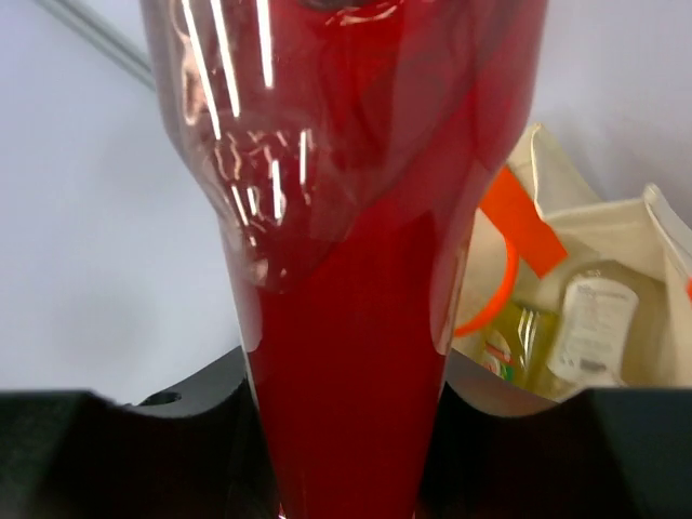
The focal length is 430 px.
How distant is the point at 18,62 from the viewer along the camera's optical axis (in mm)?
560

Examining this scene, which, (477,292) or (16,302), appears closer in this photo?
(477,292)

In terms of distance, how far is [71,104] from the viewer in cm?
60.7

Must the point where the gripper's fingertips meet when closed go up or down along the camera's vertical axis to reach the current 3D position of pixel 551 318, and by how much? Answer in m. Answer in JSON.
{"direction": "down", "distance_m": 0.038}

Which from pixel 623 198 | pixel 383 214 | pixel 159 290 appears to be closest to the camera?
pixel 383 214

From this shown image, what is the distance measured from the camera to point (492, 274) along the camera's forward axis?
0.443m

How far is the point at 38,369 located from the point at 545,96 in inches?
30.26

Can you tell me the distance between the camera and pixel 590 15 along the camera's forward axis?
0.266 m

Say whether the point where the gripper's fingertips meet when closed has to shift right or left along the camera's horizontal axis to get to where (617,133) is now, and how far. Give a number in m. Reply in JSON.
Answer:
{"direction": "right", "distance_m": 0.224}

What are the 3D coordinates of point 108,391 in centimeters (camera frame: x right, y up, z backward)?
(-41.5, -21.9, -71.9)

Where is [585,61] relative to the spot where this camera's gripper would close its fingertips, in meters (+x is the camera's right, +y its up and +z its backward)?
(0.169, 0.164, -0.149)

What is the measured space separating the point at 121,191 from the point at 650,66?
0.690m

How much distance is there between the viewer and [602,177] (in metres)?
0.409

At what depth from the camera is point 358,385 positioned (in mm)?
69

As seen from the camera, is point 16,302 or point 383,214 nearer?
point 383,214

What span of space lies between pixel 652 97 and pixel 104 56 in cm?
69.2

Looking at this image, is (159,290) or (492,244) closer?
(492,244)

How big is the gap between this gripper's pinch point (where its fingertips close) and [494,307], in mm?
325

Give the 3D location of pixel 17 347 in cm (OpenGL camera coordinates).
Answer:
(-49.4, -12.4, -62.1)

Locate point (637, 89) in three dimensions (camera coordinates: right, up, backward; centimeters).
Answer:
(20.6, 12.6, -30.1)

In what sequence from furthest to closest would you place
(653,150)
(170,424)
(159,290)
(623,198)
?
(159,290), (623,198), (653,150), (170,424)

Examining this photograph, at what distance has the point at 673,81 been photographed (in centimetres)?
28.4

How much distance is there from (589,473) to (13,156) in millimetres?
745

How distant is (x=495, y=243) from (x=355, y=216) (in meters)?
0.387

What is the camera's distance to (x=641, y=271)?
0.406 metres

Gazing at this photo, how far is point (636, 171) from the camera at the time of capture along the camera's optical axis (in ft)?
1.244

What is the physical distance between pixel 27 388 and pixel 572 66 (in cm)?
80.8
